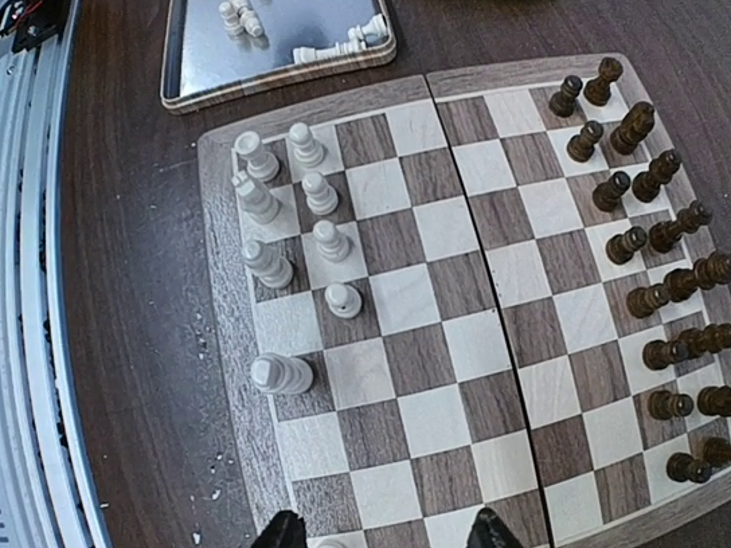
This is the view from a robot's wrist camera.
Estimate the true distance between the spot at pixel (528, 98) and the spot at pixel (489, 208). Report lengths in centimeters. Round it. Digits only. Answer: 8
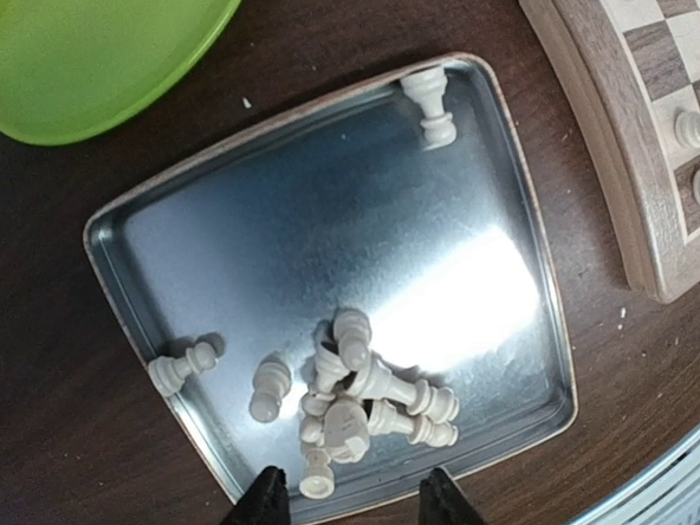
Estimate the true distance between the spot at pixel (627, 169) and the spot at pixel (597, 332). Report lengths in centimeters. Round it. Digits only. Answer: 8
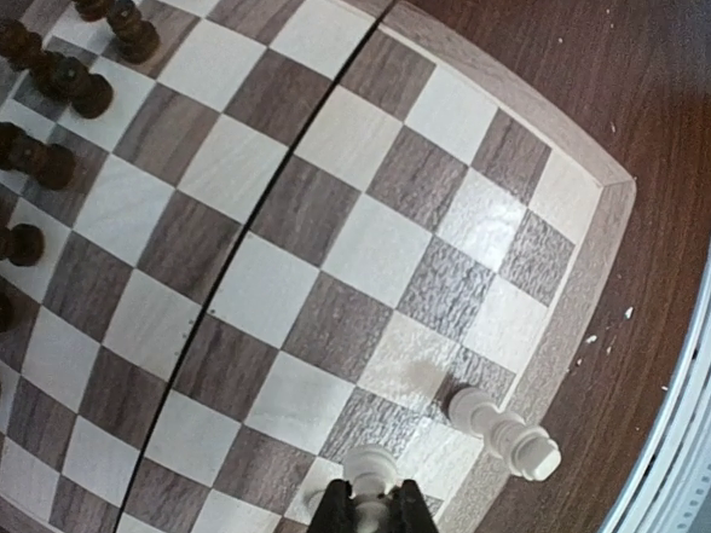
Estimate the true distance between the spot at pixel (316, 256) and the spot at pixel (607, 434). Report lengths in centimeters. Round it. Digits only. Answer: 20
